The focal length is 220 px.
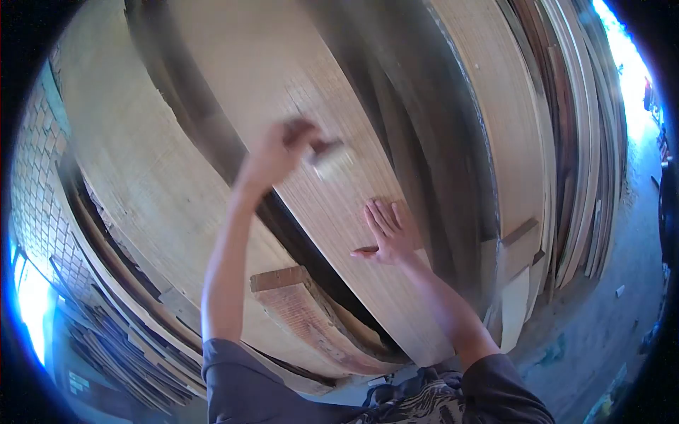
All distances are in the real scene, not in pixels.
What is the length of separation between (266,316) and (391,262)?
16.98 inches

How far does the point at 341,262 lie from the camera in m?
0.543

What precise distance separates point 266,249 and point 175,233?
10.98 inches

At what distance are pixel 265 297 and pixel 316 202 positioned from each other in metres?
0.318

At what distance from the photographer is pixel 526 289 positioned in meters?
0.637

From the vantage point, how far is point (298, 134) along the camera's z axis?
0.282m

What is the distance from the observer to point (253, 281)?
570mm

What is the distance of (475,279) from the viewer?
0.824 meters

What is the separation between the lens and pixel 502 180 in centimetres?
46.6

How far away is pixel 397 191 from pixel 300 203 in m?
0.213

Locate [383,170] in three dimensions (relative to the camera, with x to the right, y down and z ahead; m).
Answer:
(0.082, -0.095, 0.451)

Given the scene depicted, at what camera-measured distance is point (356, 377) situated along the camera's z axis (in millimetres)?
1210

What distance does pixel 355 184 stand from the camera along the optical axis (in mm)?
455

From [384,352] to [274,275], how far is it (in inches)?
32.32

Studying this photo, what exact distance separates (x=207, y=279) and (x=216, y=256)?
0.040 metres

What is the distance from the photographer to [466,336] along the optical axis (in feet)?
0.974

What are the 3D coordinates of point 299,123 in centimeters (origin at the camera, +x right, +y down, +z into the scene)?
(-6.2, -12.6, 27.5)

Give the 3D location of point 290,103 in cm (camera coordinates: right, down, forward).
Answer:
(-10.1, -21.0, 36.1)
